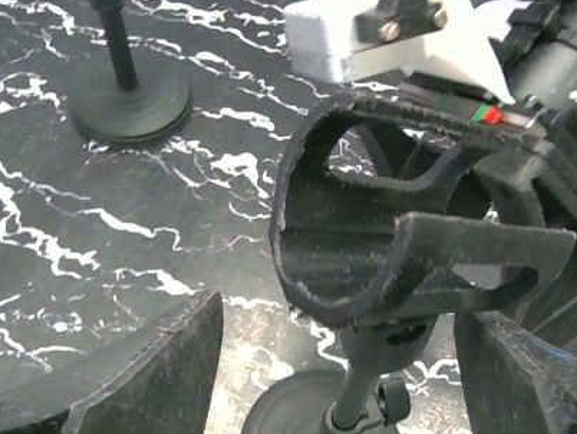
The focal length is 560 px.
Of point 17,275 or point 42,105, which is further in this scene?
point 42,105

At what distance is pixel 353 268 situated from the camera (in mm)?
116

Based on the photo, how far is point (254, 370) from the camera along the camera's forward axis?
422mm

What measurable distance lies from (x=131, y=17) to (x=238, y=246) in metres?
0.279

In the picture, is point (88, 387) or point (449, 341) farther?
point (449, 341)

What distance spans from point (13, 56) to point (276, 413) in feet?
1.342

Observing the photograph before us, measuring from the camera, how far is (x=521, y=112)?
18.9 cm

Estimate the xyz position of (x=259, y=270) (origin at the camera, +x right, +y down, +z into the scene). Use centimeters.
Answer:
(-2.3, 4.4, 46.3)

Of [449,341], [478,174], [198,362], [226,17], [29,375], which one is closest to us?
[198,362]

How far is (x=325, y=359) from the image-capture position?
42.9 centimetres

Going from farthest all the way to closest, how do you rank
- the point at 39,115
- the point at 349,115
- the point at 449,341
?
the point at 39,115 → the point at 449,341 → the point at 349,115

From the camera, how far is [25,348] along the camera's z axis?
419 millimetres

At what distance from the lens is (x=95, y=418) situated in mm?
77

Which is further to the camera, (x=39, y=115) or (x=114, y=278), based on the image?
(x=39, y=115)

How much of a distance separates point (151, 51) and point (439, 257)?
0.526 m

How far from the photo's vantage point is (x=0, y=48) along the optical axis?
1.825ft

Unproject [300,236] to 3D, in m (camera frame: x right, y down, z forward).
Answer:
(0.003, 0.004, 0.112)

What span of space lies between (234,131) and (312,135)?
0.433 m

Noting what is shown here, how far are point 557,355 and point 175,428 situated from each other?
74 mm

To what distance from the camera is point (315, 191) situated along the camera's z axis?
0.112 metres

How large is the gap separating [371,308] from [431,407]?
1.176 feet

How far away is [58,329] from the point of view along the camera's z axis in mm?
428

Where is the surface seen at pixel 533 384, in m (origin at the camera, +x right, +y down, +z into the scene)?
(0.039, 0.027, 0.085)
